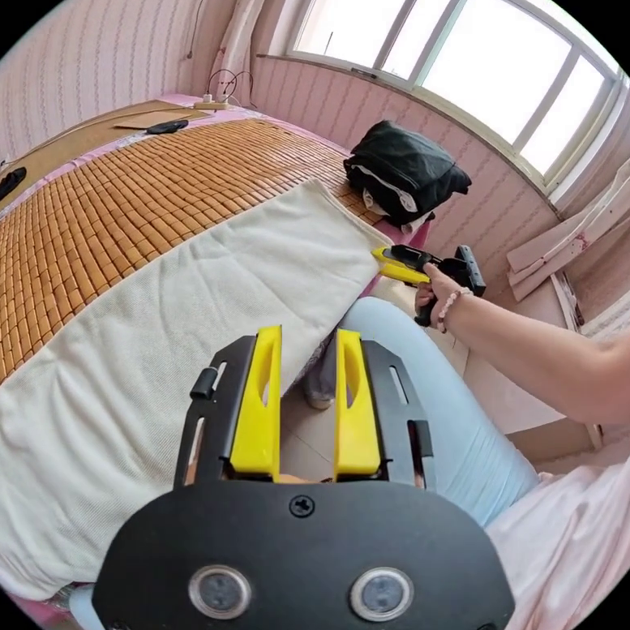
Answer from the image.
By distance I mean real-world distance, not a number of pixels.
Question: The spot at (410, 274) is how far from the spot at (173, 169)?
Answer: Straight line: 62 cm.

Question: What's the depth of the spot at (410, 274) in this frame?
Answer: Roughly 38 cm.

Question: the depth at the spot at (355, 305)?
Answer: I'd say 36 cm.

Question: what depth is the spot at (316, 223) at
Answer: Its depth is about 43 cm.

Question: Would the spot at (278, 235) be more than 28 cm from the camera in this shot?
Answer: Yep

Question: Compute the depth of the spot at (173, 169) in camera coordinates.
Answer: Maybe 46 cm.

Question: I want to know how far the spot at (322, 417) is from the camera.
Answer: Around 76 cm.

